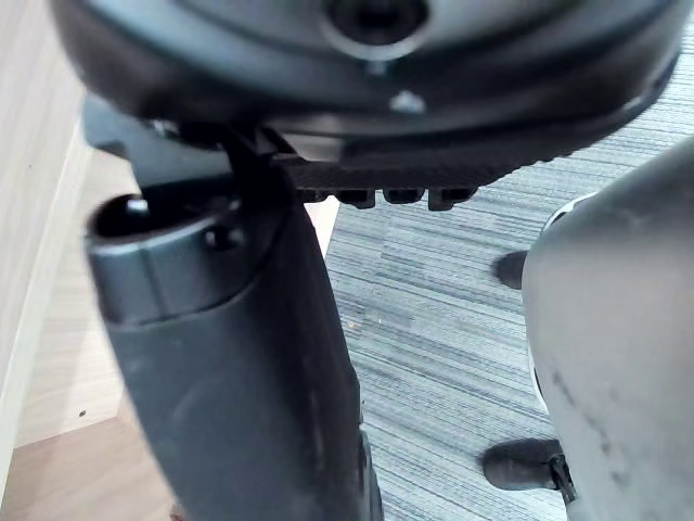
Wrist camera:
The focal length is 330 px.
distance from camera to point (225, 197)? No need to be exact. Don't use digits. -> five centimetres
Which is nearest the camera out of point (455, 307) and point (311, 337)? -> point (311, 337)
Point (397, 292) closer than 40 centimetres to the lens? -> no
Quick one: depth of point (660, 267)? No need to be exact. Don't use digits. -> fourteen centimetres
